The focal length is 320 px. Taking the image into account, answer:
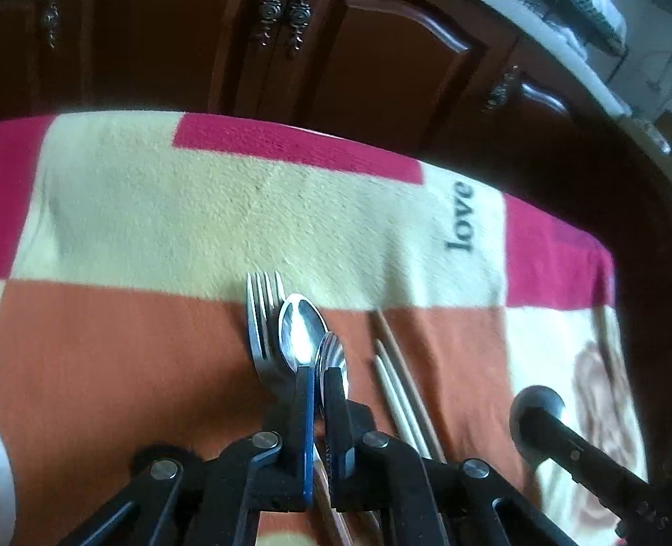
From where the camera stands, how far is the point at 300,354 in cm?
15.1

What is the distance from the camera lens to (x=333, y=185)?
190 mm

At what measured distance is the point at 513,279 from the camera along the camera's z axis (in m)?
0.234

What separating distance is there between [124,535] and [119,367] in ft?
0.339

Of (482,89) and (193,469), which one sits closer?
(193,469)

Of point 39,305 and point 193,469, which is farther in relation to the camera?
point 39,305

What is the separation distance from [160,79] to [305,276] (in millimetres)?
516

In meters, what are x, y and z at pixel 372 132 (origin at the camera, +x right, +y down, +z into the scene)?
(0.074, -0.278, 0.596)

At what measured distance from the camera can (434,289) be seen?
0.205m

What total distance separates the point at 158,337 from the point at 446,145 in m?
0.661

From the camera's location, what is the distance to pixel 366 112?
1.835ft

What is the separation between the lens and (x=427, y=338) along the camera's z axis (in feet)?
0.618

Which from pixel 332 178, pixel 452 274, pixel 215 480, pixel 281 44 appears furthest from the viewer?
pixel 281 44

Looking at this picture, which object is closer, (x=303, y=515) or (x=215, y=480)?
(x=215, y=480)

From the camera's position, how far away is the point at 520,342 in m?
0.219

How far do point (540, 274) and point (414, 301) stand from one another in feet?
0.481

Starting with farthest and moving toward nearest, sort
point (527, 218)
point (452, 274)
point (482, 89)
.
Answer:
1. point (482, 89)
2. point (527, 218)
3. point (452, 274)

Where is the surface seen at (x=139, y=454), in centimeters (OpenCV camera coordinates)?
(-8.5, 7.8, 10.5)

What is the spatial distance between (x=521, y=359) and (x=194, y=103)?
24.05 inches

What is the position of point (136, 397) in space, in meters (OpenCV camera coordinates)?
(-0.091, 0.055, 0.119)

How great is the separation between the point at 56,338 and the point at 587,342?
1.431ft

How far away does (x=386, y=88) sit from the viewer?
51.9 cm

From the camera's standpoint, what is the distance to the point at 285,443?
0.246 feet
